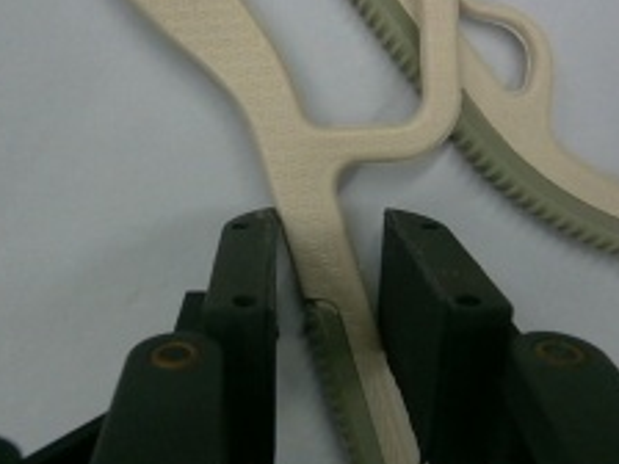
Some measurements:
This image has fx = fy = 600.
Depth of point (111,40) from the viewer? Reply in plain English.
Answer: It's roughly 108 mm from the lens.
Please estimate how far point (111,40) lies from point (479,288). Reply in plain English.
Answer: They're about 78 mm apart.
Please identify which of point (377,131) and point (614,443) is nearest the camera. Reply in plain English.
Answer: Looks like point (614,443).
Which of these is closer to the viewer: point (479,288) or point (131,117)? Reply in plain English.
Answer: That's point (479,288).
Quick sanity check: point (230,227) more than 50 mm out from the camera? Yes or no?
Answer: yes
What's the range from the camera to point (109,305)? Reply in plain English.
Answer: Point (109,305) sits about 110 mm away.
